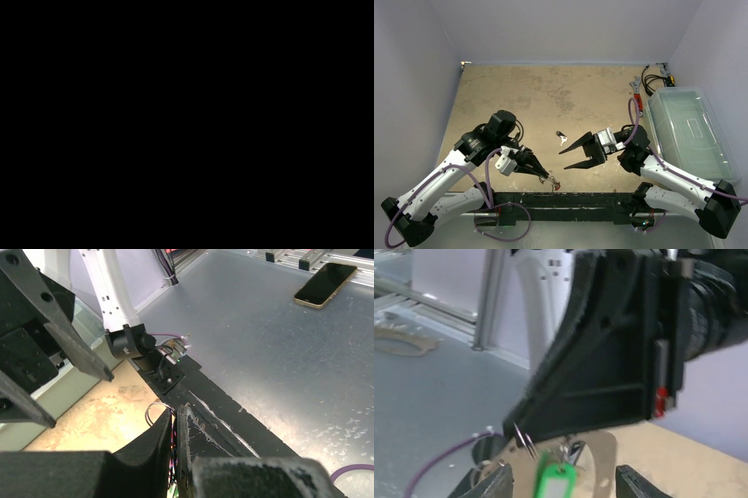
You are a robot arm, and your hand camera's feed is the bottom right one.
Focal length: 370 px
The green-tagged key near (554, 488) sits 23.6 cm from the camera.
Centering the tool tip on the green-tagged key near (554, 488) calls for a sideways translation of 0.8 cm left.
